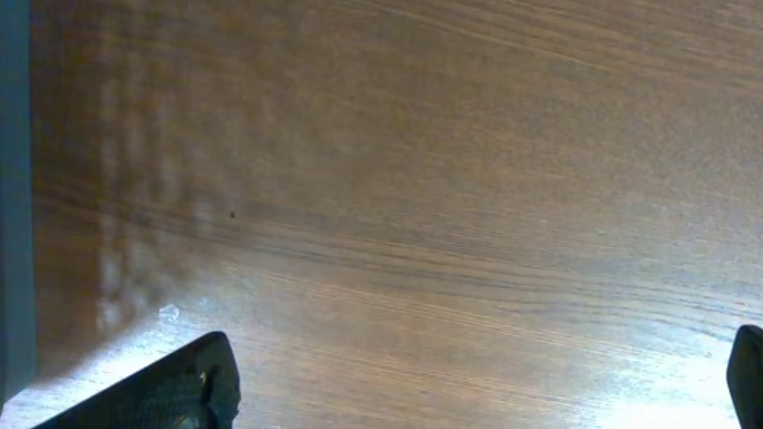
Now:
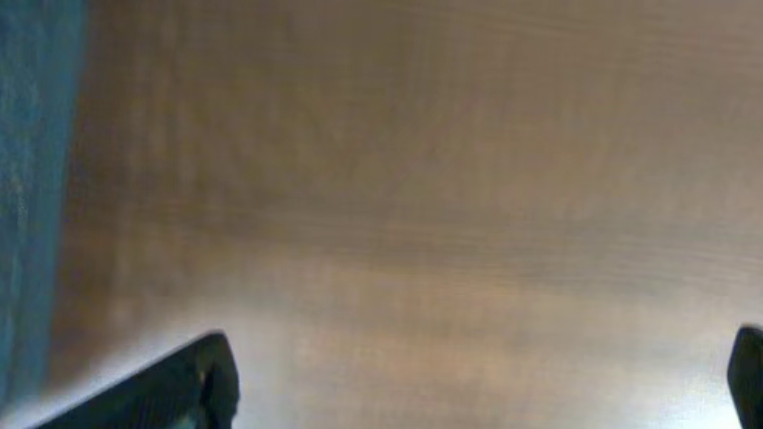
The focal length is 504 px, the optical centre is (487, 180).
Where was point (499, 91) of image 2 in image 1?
[532, 112]
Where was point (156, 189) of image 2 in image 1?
[138, 189]
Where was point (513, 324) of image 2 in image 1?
[520, 356]
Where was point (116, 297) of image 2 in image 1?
[104, 297]
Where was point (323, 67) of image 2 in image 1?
[326, 64]
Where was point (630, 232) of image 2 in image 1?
[656, 277]
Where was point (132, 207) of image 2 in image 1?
[112, 207]
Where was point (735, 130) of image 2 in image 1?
out of view
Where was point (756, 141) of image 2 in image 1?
out of view
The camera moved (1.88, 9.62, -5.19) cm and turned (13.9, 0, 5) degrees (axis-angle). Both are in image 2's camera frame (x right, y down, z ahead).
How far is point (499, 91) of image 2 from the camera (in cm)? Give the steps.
Match in image 1: (532, 112)
Lens distortion: small
With the camera's turn undone = (532, 112) rotated by (-13.9, 0, -5) degrees = (531, 231)
Parallax in y = 231 − 91 = 140 px
Pixels from centre = 231 − 180 = 51 px
Depth = (focal length × move down − pixels from centre × move ahead) / parallax = (504 × 9.62 − 51 × (-5.19)) / 140 = (4848.48 − (-264.69)) / 140 = 5113.17 / 140 = 36.5 cm
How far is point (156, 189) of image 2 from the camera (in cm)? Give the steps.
Match in image 1: (138, 189)
Lens distortion: small
With the camera's turn undone = (138, 189) rotated by (-13.9, 0, -5) degrees = (131, 347)
Parallax in y = 347 − 189 = 158 px
Pixels from centre = 347 − 180 = 167 px
Depth = (focal length × move down − pixels from centre × move ahead) / parallax = (504 × 9.62 − 167 × (-5.19)) / 158 = (4848.48 − (-866.73)) / 158 = 5715.21 / 158 = 36.2 cm
